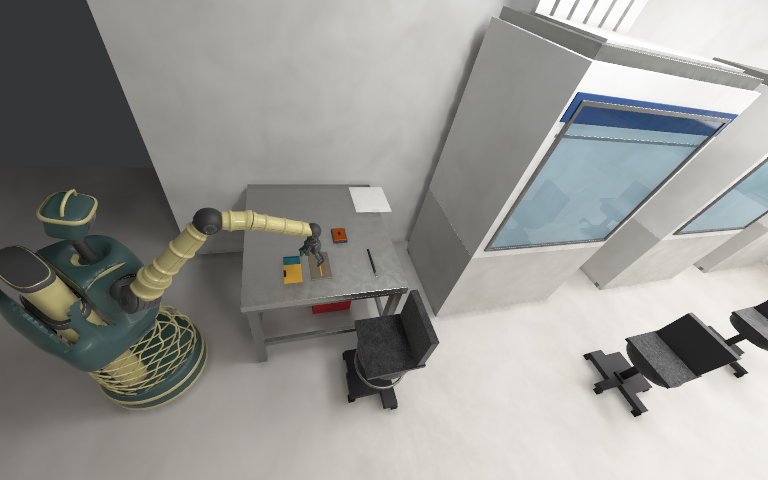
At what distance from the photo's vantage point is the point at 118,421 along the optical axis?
175.8cm

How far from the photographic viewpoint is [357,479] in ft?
5.86

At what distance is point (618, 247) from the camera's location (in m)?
3.18

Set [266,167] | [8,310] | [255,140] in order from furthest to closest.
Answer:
[266,167] > [255,140] > [8,310]

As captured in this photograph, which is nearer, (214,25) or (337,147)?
(214,25)

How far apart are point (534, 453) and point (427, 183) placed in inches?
89.62

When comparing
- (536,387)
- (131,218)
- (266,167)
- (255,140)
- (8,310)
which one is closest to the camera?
(8,310)

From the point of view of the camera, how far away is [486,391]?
231.9 centimetres

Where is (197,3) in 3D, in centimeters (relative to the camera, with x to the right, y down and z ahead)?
(-95.3, -120.8, 149.6)

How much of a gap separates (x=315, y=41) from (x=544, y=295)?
302.4 centimetres

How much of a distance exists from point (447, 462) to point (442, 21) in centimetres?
285.5

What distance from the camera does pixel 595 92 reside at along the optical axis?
1356 millimetres

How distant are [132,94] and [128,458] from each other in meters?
2.08

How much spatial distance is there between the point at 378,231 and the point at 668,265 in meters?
3.59

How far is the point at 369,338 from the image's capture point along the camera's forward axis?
1883 mm

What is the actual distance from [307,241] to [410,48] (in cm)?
142.9

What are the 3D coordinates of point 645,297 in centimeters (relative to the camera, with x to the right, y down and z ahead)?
(310.3, 68.2, 347.3)

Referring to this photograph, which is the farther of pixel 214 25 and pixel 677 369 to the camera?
pixel 677 369

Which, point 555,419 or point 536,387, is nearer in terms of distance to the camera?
point 555,419

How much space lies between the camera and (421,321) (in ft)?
5.63

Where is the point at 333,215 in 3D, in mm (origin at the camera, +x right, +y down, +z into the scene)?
(-388, -188, 2247)

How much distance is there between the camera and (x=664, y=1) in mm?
2139

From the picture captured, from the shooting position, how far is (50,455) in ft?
5.26
